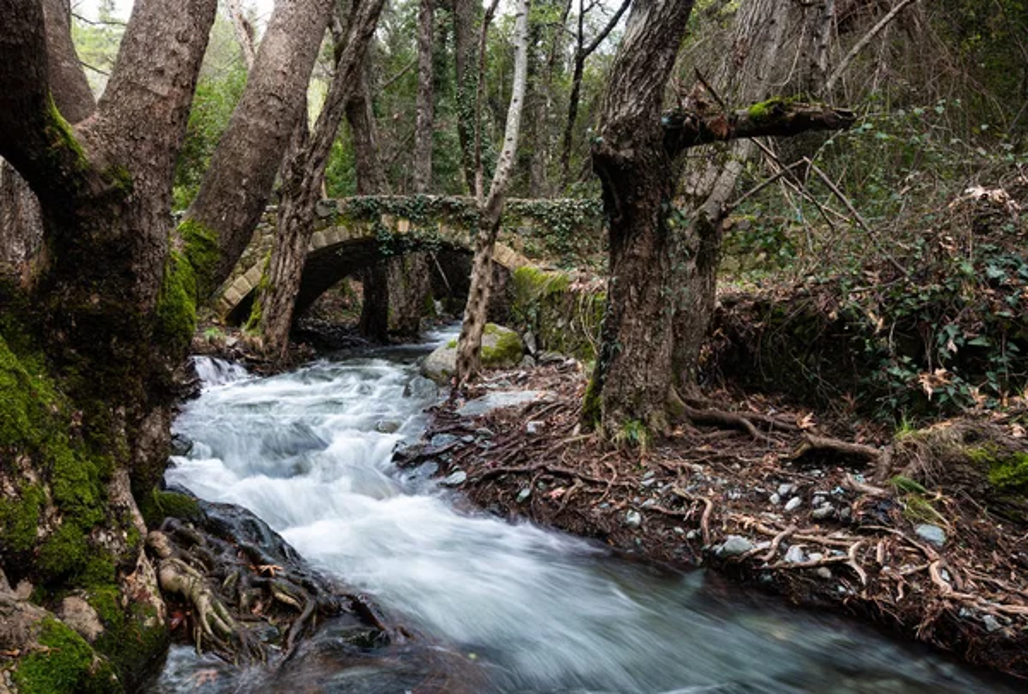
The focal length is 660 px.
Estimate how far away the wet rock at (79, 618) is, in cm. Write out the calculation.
Edge pixels: (62, 599), (99, 636)
Actual size ~ 18.0 cm
Size in pixels = sqrt((99 - 62)**2 + (636 - 599)**2) = 52 px
Depth = focal length * actual size / size in pixels = 660 * 18.0 / 52 = 228.5 cm
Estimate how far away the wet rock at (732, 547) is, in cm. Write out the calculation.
Edge pixels: (714, 550), (754, 545)
Actual size ~ 23.5 cm
Size in pixels = sqrt((754 - 714)**2 + (550 - 545)**2) = 40 px
Depth = focal length * actual size / size in pixels = 660 * 23.5 / 40 = 387.8 cm
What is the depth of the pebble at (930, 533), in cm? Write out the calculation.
Edge pixels: (916, 525), (946, 541)
Actual size ~ 17.9 cm
Size in pixels = sqrt((946 - 916)**2 + (541 - 525)**2) = 34 px
Depth = focal length * actual size / size in pixels = 660 * 17.9 / 34 = 347.5 cm
